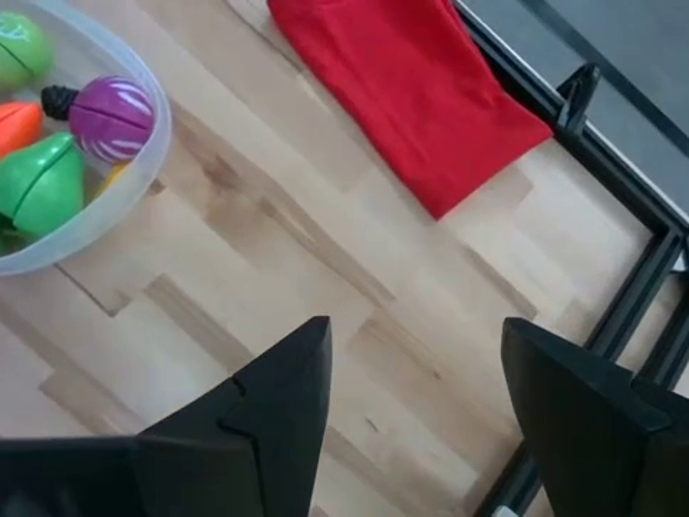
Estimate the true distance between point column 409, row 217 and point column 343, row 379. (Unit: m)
0.133
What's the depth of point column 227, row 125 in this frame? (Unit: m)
0.362
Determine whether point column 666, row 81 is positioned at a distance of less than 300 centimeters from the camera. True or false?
true
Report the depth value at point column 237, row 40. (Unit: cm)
38.0
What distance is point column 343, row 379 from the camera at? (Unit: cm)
33.1
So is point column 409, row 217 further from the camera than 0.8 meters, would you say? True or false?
false
